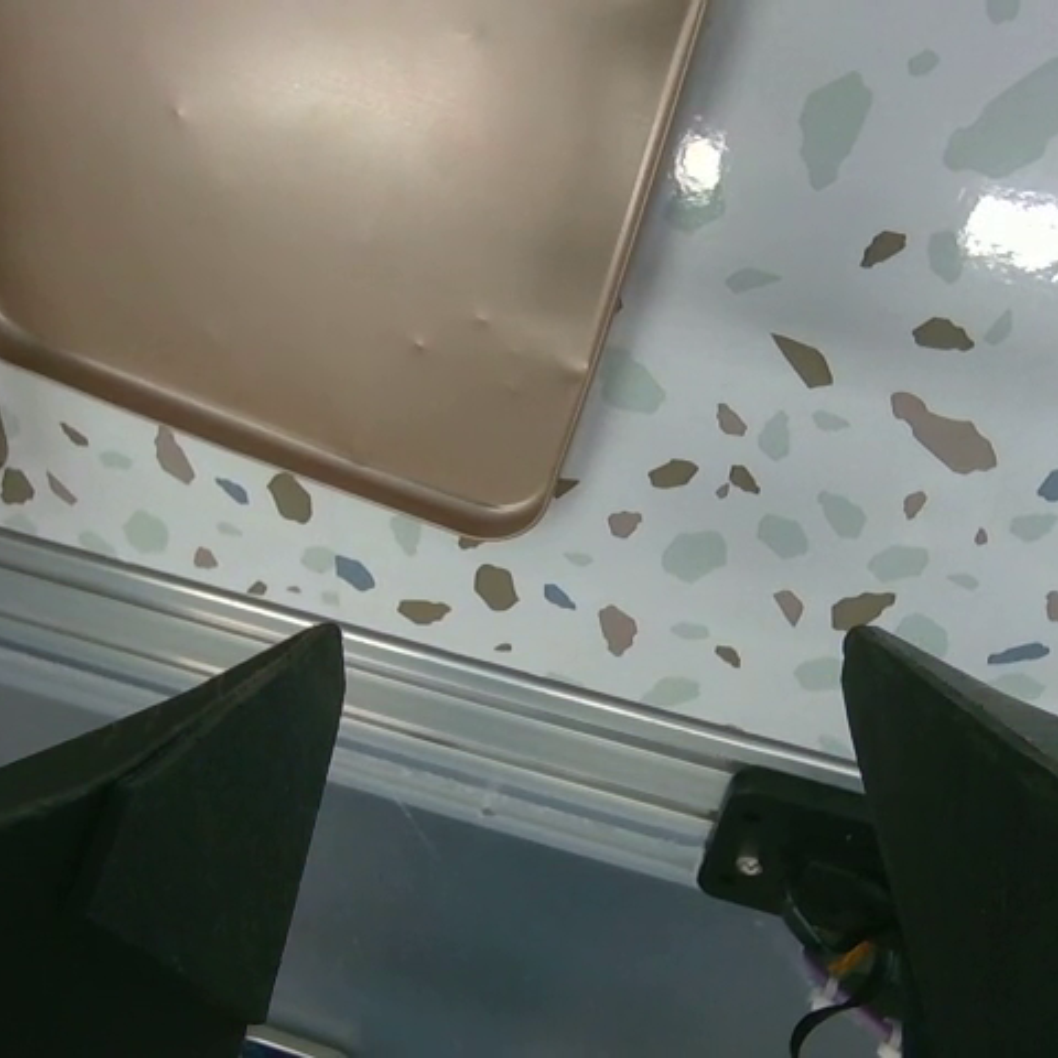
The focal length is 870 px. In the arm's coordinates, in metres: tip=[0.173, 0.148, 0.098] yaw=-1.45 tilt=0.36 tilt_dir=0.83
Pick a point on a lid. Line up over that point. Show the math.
Lid: at (320, 232)
Where the gripper would land: (680, 410)
Error right in the image ≈ -0.093 m
Error up in the image ≈ 0.040 m
Image right, in the arm's axes = (cos(yaw), sin(yaw)) = (cos(-1.45), sin(-1.45)) = (0.121, -0.993)
Image up, in the arm's axes = (-sin(yaw), cos(yaw)) = (0.993, 0.121)
Move = error right × image right + error up × image up = -0.093 × (0.121, -0.993) + 0.040 × (0.993, 0.121) = (0.028, 0.097) m
Target = tip + move = (0.173, 0.148) + (0.028, 0.097) = (0.201, 0.245) m
Distance to move = √(0.028² + 0.097²) = 0.101 m
Already lined up (within 0.02 m)? 0.101 ≥ 0.02, so no
